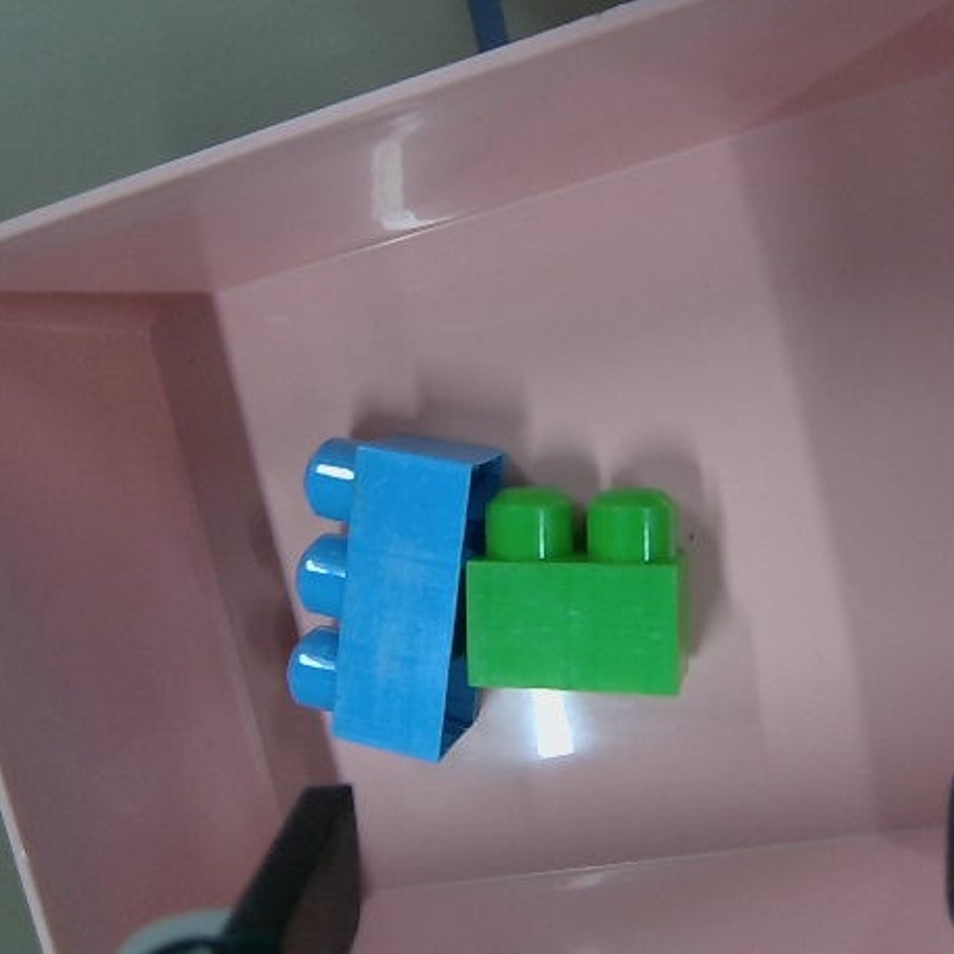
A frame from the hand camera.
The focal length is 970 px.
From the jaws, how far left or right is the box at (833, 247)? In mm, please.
Right by 64 millimeters

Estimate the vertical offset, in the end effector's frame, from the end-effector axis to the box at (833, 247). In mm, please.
Up by 103 millimeters

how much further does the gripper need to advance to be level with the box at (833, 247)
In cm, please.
14.1 centimeters

